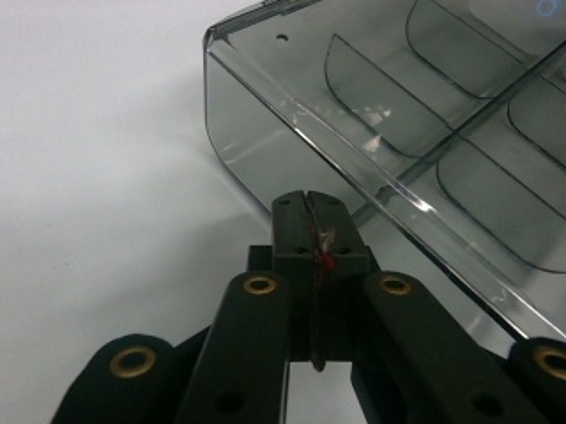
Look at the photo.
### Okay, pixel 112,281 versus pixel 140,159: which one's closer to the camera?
Pixel 112,281

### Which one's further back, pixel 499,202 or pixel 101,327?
Pixel 499,202

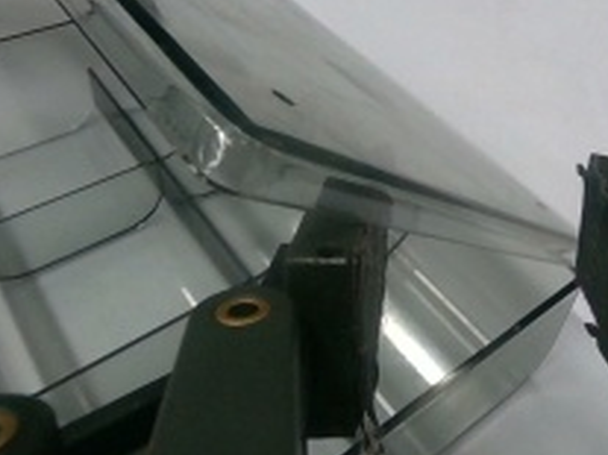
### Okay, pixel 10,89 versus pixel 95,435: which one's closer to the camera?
Pixel 95,435

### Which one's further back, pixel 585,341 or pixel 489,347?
Pixel 585,341

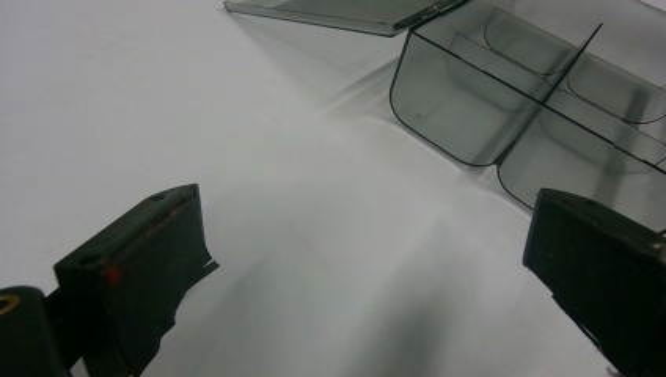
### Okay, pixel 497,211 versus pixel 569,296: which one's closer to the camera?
Pixel 569,296

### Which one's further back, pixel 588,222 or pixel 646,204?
Pixel 646,204

